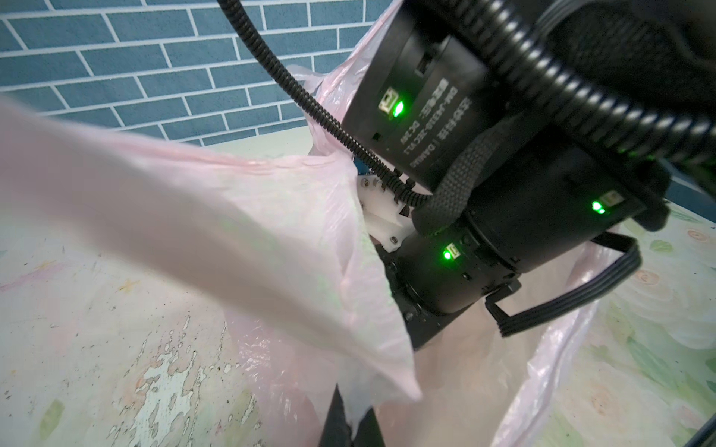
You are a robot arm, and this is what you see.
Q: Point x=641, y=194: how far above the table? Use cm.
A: approx. 22.4 cm
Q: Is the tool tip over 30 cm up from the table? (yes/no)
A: no
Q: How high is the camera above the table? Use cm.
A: approx. 26.7 cm
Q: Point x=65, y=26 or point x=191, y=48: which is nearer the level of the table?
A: point x=191, y=48
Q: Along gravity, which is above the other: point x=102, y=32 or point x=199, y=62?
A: point x=102, y=32
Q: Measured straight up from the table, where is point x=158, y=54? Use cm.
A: approx. 15.2 cm
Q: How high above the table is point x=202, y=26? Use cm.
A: approx. 18.6 cm
